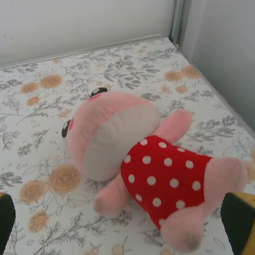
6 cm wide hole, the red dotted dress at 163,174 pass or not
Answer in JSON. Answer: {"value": false}
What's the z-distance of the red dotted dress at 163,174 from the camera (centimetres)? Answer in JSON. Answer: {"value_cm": 19.4}
